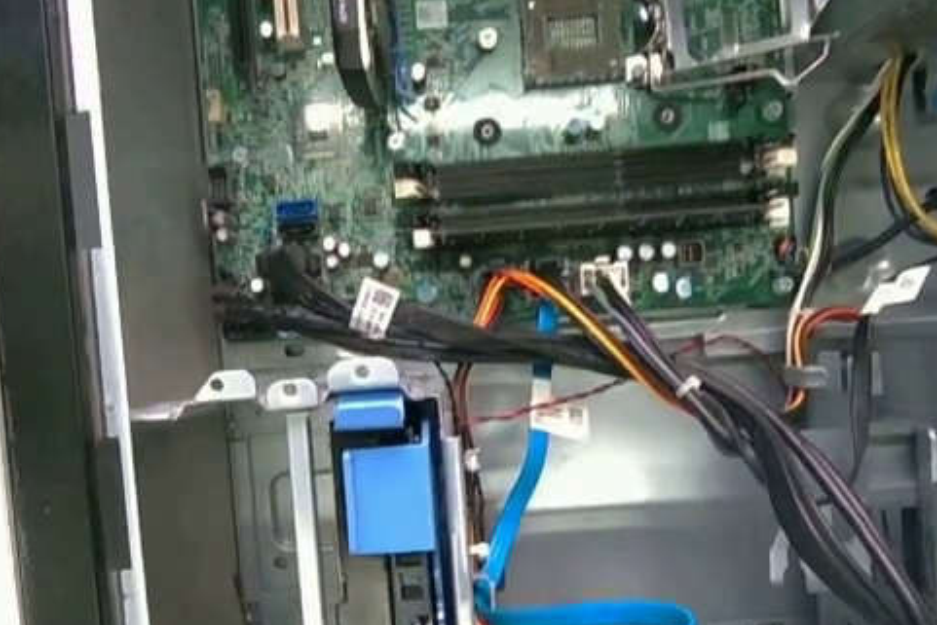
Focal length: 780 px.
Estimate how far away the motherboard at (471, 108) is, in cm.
32.7
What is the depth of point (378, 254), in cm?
32.0
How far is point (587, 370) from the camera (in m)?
0.287
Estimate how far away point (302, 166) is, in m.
0.328
